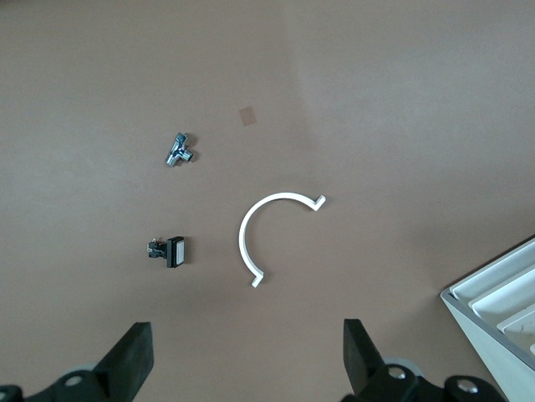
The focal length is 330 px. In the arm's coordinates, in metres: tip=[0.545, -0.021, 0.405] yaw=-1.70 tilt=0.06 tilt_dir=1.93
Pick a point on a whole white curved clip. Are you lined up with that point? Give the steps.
Whole white curved clip: at (316, 204)
Going straight down, the gripper lands at: (276, 212)
Gap right in the picture ~ 0.068 m
Gap up in the picture ~ 0.016 m
Picture right, in the arm's axes = (cos(yaw), sin(yaw)) = (cos(-1.70), sin(-1.70)) = (-0.129, -0.992)
Picture up, in the arm's axes = (-sin(yaw), cos(yaw)) = (0.992, -0.129)
Move = gap right * picture right + gap up * picture up = 0.068 * (-0.129, -0.992) + 0.016 * (0.992, -0.129) = (0.007, -0.070) m
New position = tip + move = (0.545, -0.021) + (0.007, -0.070) = (0.552, -0.091) m
Distance to move = sqrt(0.007**2 + (-0.070)**2) = 0.070 m
Lined up (within 0.02 m)? 0.070 >= 0.02, so no
